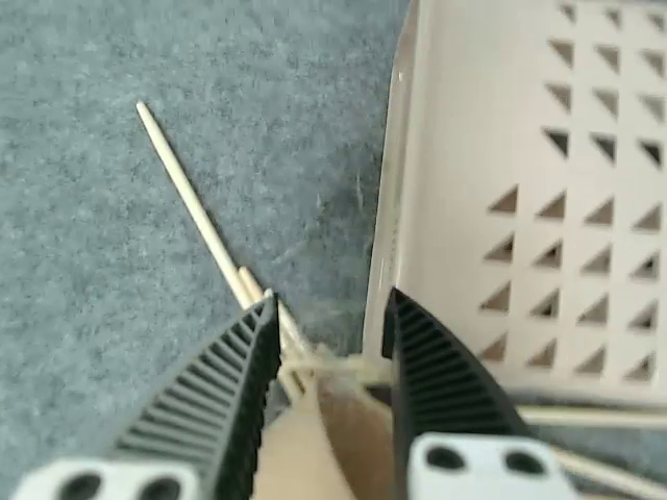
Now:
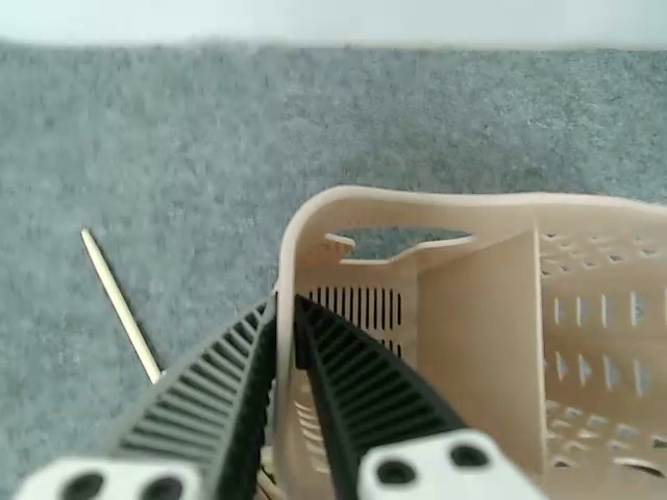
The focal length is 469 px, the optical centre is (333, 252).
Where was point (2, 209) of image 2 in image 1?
[45, 81]
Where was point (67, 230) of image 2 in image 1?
[120, 102]
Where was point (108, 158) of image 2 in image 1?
[159, 14]
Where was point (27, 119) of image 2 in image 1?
out of view
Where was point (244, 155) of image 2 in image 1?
[321, 4]
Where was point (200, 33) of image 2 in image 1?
out of view
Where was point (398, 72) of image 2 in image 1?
out of view
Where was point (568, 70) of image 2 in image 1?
out of view
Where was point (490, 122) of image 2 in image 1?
out of view
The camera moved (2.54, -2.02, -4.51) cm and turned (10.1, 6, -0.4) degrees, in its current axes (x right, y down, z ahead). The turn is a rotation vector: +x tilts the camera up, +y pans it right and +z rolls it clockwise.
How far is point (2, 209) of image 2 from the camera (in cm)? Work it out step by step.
In image 1: (45, 81)
Lens distortion: small
Corrected for the turn = (45, 81) rotated by (-10.1, -6, 0.4) degrees = (-10, 159)
Parallax in y = 159 − 209 = -50 px
Pixels from centre = 159 − 252 = -93 px
Depth = (focal length × move down − pixels from centre × move ahead) / parallax = (469 × (-2.02) − (-93) × (-4.51)) / (-50) = (-947.38 − 419.43) / (-50) = -1366.81 / (-50) = 27.3 cm
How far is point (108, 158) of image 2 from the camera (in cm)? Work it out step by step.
In image 1: (159, 14)
Lens distortion: small
Corrected for the turn = (159, 14) rotated by (-10.1, -6, 0.4) degrees = (117, 101)
Parallax in y = 101 − 158 = -57 px
Pixels from centre = 101 − 252 = -151 px
Depth = (focal length × move down − pixels from centre × move ahead) / parallax = (469 × (-2.02) − (-151) × (-4.51)) / (-57) = (-947.38 − 681.01) / (-57) = -1628.39 / (-57) = 28.6 cm
